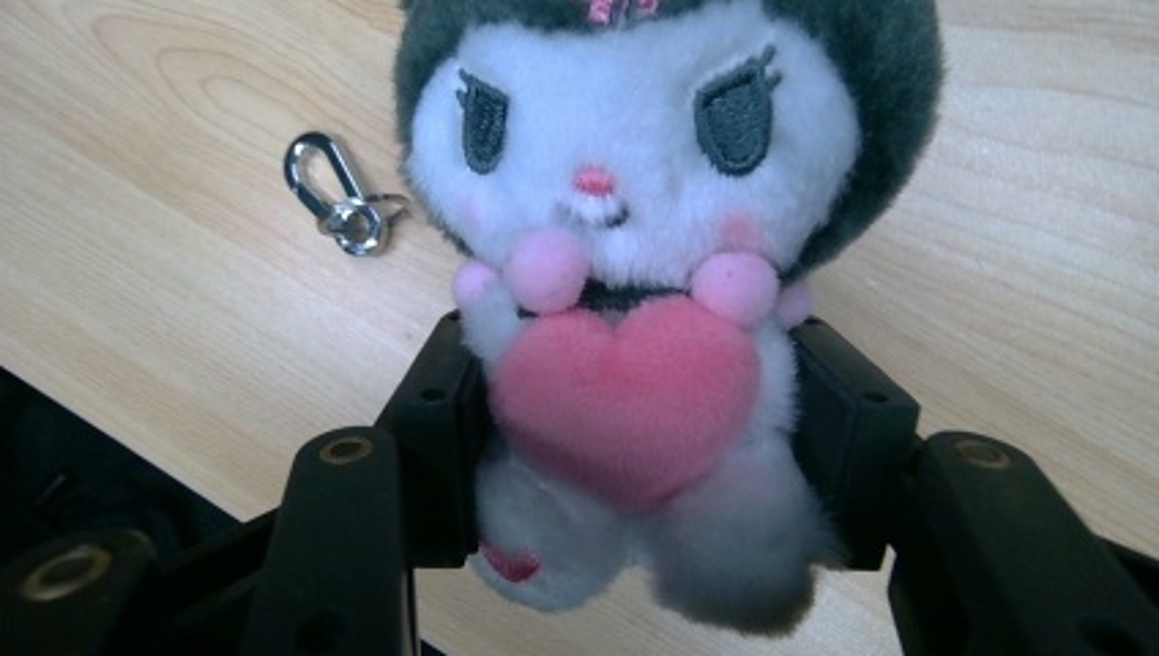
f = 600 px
Which side edge of the image, right or left, would the silver carabiner reach if pushed sideways along the longest route out?
=> Right
If the pink heart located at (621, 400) tows the silver carabiner behind it, which way is the pair heading in the image, right or left?
=> Right
If you ran a tape measure from the lens to each object, which of the silver carabiner or the pink heart would give the smaller reading?
=> The pink heart
Viewed upside down, would the pink heart look higher in the photo than the silver carabiner?
=> Yes
If you slide a sheet of paper down over the printed photo from its top edge, which of the pink heart or the silver carabiner gets hidden first?
=> The silver carabiner
Assuming identical actual sizes, which would cover more pixels: the pink heart or the silver carabiner?
=> The pink heart
